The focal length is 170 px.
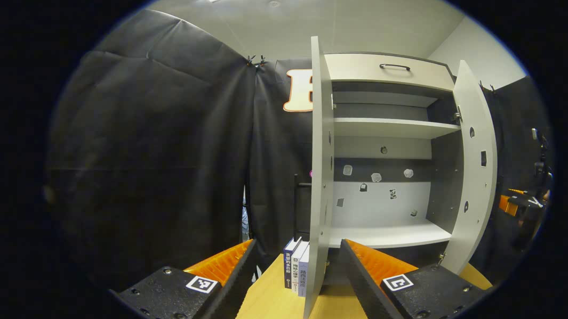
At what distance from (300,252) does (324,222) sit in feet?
1.209

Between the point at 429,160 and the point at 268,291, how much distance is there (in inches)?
38.25

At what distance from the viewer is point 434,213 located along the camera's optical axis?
46.5 centimetres

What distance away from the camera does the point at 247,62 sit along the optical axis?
84.9cm

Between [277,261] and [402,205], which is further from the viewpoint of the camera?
[277,261]

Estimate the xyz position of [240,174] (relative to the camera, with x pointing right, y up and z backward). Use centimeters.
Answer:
(-21.1, -8.3, -79.8)

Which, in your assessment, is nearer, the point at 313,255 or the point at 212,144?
the point at 313,255

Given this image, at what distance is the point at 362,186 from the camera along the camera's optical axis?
0.667 meters

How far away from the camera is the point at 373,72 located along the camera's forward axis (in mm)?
437

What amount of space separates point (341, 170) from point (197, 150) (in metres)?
0.589

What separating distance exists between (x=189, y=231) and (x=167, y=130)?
401 millimetres

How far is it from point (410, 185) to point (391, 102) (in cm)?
43.1

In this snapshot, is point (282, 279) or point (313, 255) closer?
point (313, 255)

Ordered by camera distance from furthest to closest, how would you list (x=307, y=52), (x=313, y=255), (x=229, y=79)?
(x=307, y=52) > (x=229, y=79) > (x=313, y=255)

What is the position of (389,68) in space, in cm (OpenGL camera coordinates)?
(34.2, 35.6, -41.7)

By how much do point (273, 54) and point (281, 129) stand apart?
127.0 cm

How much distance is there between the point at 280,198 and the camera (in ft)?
2.770

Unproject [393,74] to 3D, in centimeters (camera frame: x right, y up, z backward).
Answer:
(35.0, 32.7, -41.2)

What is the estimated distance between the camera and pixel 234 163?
768 millimetres

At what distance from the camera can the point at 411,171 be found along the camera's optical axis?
0.595 meters

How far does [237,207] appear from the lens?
2.486 ft

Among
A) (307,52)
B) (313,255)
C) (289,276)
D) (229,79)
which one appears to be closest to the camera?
(313,255)

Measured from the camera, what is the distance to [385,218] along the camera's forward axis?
61.7 centimetres
